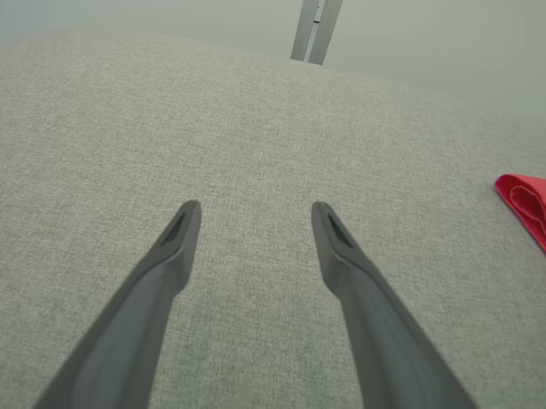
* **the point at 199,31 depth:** 61.3 cm
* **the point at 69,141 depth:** 18.8 cm
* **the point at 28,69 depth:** 24.8 cm
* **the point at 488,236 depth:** 20.4 cm
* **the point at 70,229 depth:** 14.8 cm
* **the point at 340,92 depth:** 31.7 cm
